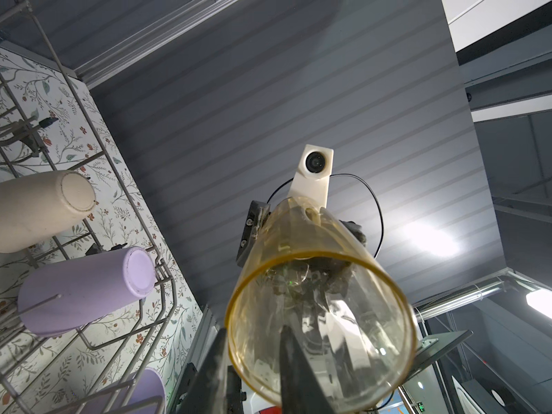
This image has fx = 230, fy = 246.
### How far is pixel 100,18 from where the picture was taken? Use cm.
Roughly 48 centimetres.

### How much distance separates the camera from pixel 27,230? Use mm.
The camera is 230 millimetres from pixel 27,230.

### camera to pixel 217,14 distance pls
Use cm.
61 centimetres, roughly.

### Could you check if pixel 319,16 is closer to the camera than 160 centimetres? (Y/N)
Y

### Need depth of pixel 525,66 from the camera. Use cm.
Pixel 525,66 sits about 216 centimetres away.

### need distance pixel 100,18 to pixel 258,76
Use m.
About 0.38 metres, straight-line.

